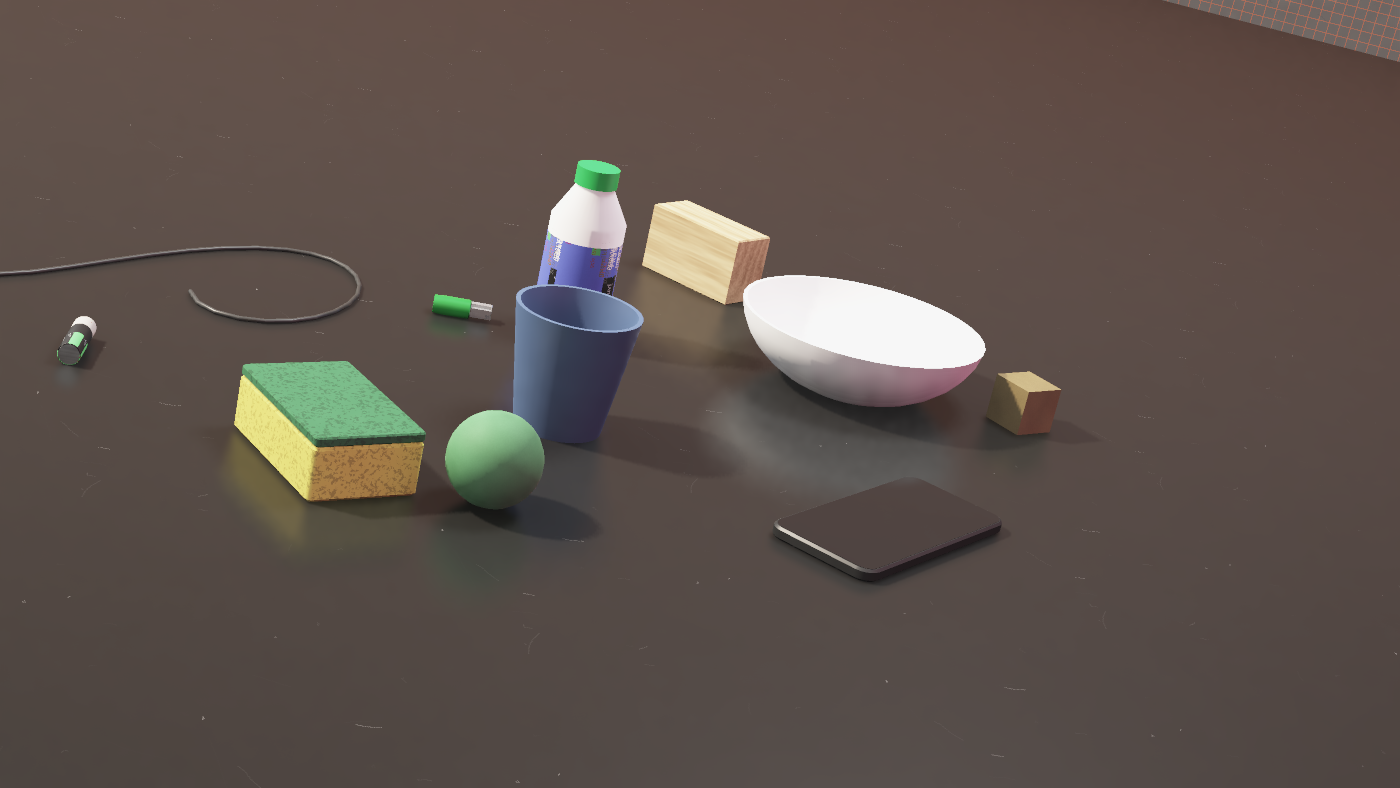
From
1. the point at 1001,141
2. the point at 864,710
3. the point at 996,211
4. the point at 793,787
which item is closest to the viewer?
the point at 793,787

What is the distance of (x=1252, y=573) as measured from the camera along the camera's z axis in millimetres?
1471

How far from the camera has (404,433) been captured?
129.3 centimetres

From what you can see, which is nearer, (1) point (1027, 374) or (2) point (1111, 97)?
(1) point (1027, 374)

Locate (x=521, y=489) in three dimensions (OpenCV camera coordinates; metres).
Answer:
(-0.101, 0.054, 1.298)

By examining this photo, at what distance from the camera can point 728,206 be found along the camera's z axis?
202.3 centimetres

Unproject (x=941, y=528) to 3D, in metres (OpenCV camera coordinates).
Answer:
(0.149, 0.083, 1.411)

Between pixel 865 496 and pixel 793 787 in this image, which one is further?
pixel 865 496

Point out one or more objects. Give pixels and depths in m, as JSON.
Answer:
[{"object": "bottle", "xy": [586, 232], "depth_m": 1.571}, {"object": "ball", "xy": [494, 459], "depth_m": 1.286}]

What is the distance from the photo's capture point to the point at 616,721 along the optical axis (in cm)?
111.8

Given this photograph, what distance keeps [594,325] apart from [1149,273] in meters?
0.80

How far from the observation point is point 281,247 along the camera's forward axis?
1.66 metres

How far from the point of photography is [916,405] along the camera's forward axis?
1.64m

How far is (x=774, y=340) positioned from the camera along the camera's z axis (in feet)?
5.17

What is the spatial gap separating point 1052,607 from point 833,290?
0.42m

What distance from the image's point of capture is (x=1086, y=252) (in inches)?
83.92

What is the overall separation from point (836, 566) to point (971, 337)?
0.37 metres

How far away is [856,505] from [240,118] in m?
0.79
